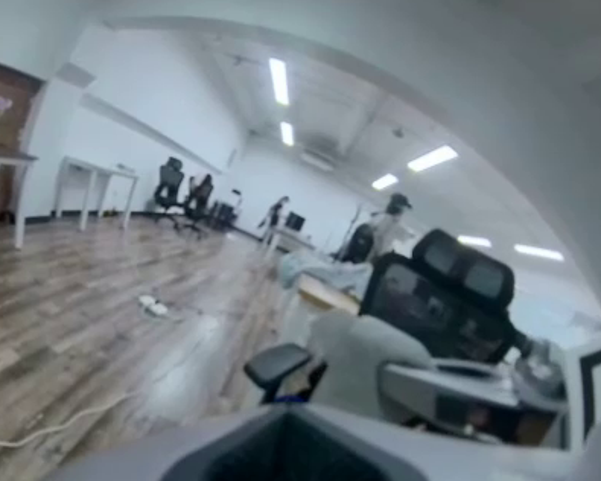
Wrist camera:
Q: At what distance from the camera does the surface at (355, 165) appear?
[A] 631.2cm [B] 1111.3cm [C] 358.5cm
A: [A]
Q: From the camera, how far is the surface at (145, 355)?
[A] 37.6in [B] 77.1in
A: [A]
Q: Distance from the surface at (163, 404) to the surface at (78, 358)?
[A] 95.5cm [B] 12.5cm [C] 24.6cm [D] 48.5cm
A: [D]
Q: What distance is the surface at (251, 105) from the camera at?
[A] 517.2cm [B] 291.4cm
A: [A]
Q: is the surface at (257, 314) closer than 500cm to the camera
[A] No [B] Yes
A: [B]
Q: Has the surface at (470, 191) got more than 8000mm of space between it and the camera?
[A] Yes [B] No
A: [B]
